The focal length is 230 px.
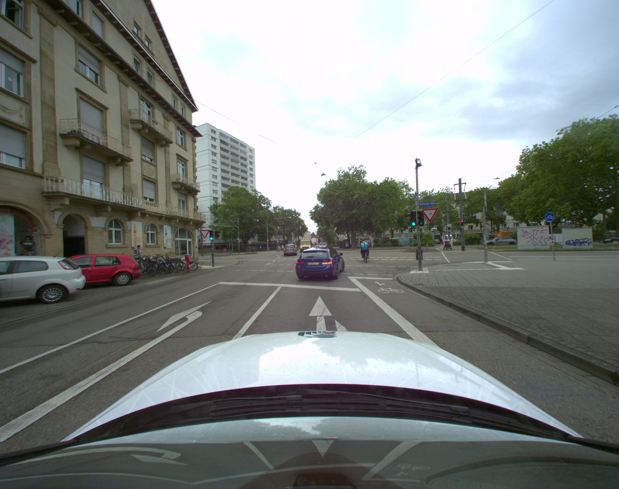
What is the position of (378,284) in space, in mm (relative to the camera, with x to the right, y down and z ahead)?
(2422, 1538, 8681)

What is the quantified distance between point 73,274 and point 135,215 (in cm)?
1190

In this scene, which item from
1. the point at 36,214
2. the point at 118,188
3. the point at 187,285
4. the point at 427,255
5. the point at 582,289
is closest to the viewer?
the point at 582,289

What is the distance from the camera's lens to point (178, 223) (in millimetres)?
24441

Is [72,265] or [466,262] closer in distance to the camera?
[72,265]

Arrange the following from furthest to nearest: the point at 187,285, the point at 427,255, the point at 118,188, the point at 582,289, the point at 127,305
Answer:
the point at 427,255
the point at 118,188
the point at 187,285
the point at 127,305
the point at 582,289

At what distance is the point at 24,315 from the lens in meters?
6.32

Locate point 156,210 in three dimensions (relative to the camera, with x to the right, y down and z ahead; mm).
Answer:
(-14349, -2956, 21159)

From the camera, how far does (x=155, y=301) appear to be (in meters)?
7.25

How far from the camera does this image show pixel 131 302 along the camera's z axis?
735 centimetres

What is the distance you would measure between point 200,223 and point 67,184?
15084mm

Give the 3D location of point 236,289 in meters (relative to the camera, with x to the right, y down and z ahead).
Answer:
(-2.91, 1.73, 8.70)

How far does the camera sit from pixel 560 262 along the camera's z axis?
12.4 meters

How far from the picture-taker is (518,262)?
13.4 meters

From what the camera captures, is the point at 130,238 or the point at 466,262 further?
the point at 130,238

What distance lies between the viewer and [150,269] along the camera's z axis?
13490 millimetres

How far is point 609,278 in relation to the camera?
22.2 ft

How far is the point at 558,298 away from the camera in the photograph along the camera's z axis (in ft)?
17.0

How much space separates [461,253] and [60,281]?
26.3 m

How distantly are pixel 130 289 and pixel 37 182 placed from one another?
8.55m

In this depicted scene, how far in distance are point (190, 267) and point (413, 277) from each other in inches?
536

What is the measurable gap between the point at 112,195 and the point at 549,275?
24609 millimetres
